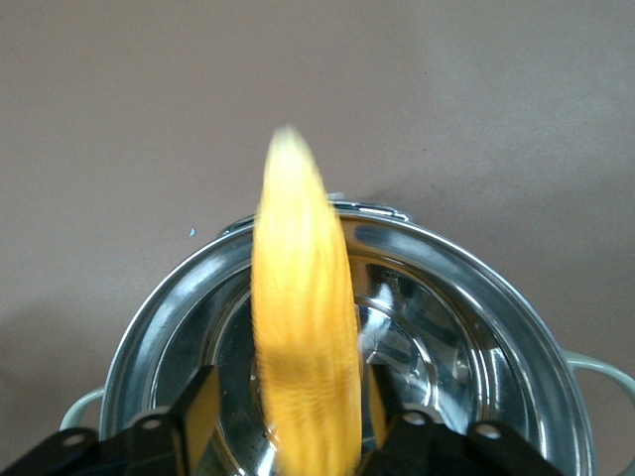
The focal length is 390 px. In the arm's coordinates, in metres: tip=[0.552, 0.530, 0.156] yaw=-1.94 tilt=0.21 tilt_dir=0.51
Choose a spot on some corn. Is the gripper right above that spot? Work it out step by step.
Corn: at (304, 326)
Spot straight below the gripper: (300, 369)
Gap right in the picture ~ 0.003 m
Gap up in the picture ~ 0.020 m
Picture right, in the arm's axes = (cos(yaw), sin(yaw)) = (cos(-1.94), sin(-1.94)) = (-0.361, -0.933)
Picture up, in the arm's axes = (-sin(yaw), cos(yaw)) = (0.933, -0.361)
Move = gap right * picture right + gap up * picture up = 0.003 * (-0.361, -0.933) + 0.020 * (0.933, -0.361) = (0.018, -0.010) m
Goal = tip + move = (0.552, 0.530) + (0.018, -0.010) = (0.570, 0.520) m
Distance to move = sqrt(0.018**2 + (-0.010)**2) = 0.021 m
Lined up (within 0.02 m)? 0.021 >= 0.02, so no
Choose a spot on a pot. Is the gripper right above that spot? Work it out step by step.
Pot: at (477, 274)
Spot straight below the gripper: (300, 369)
Gap right in the picture ~ 0.082 m
Gap up in the picture ~ 0.043 m
Picture right, in the arm's axes = (cos(yaw), sin(yaw)) = (cos(-1.94), sin(-1.94)) = (-0.361, -0.933)
Picture up, in the arm's axes = (-sin(yaw), cos(yaw)) = (0.933, -0.361)
Move = gap right * picture right + gap up * picture up = 0.082 * (-0.361, -0.933) + 0.043 * (0.933, -0.361) = (0.011, -0.092) m
Goal = tip + move = (0.552, 0.530) + (0.011, -0.092) = (0.563, 0.438) m
Distance to move = sqrt(0.011**2 + (-0.092)**2) = 0.093 m
Lined up (within 0.02 m)? 0.093 >= 0.02, so no
